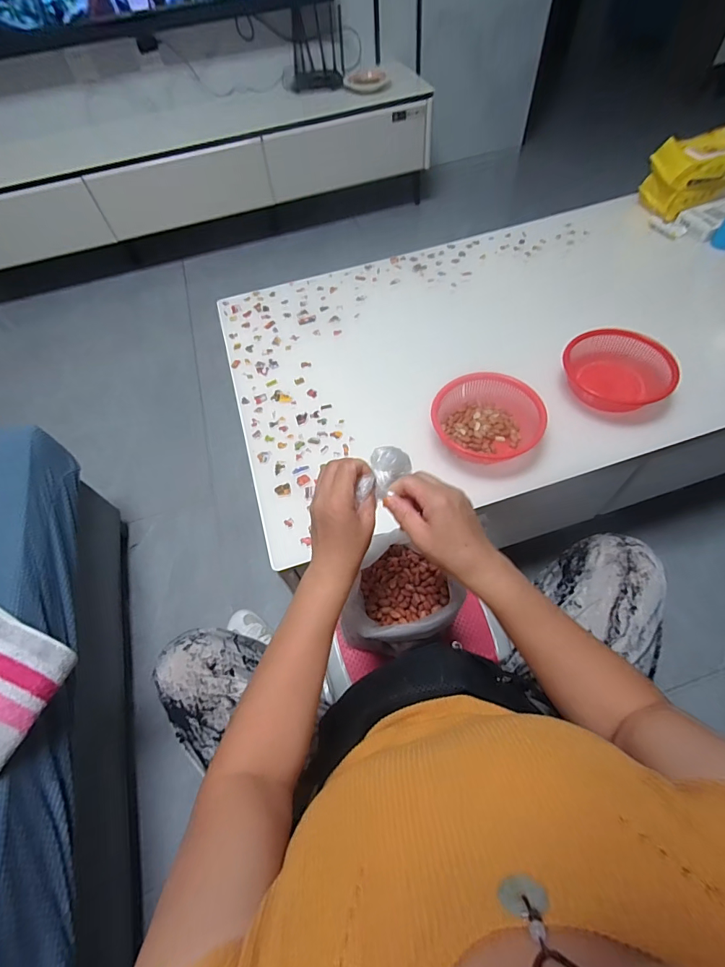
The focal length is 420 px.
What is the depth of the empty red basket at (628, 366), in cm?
74.1
